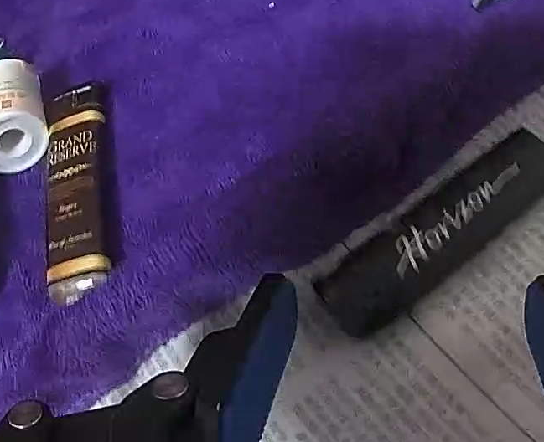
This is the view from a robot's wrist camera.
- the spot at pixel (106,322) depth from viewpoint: 0.11 metres.
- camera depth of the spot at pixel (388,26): 0.17 metres.
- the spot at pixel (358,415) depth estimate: 0.13 metres.
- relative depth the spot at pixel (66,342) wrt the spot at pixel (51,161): -0.05 metres.
